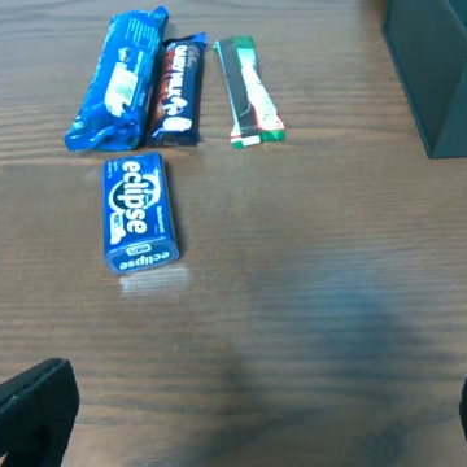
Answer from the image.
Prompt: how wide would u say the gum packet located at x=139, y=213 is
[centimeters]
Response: 3.8

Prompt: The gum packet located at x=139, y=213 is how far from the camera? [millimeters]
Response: 243

